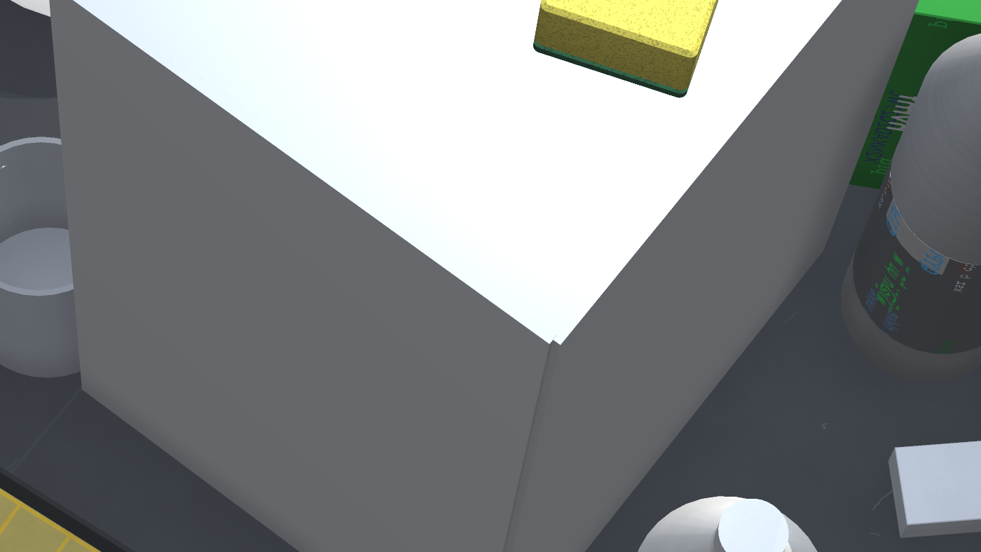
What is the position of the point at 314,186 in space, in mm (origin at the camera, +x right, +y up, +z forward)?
(-70, 35, 1486)

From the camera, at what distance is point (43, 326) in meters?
1.853

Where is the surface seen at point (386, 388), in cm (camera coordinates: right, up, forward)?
(-4.5, -4.9, 161.6)

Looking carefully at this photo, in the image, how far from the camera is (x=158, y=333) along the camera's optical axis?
1.763 metres

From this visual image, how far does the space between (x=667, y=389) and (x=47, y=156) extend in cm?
33.4

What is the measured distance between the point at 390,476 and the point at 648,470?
247mm

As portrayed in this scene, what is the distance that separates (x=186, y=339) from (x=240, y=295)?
10.4 cm

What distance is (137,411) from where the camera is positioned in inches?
74.13

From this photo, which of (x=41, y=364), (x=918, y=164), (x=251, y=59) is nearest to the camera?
(x=251, y=59)

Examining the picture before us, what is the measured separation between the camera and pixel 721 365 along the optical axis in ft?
6.261

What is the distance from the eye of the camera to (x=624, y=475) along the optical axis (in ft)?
6.073

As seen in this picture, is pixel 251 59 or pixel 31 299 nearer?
pixel 251 59

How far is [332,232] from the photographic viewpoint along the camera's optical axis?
1513 millimetres

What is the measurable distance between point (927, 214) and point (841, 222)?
198 mm

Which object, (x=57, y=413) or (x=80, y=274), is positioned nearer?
(x=80, y=274)

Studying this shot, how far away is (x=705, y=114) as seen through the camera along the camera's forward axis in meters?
1.499

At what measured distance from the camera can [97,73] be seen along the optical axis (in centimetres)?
154.6

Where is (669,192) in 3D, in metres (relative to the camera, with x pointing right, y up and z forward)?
(0.071, 0.033, 1.485)

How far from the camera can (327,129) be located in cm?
148.5

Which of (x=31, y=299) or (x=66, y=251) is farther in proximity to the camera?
(x=66, y=251)

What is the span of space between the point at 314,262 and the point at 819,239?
45.1 centimetres

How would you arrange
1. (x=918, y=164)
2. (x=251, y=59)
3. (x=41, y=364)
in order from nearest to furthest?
1. (x=251, y=59)
2. (x=918, y=164)
3. (x=41, y=364)

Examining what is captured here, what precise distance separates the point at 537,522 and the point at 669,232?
0.757 ft
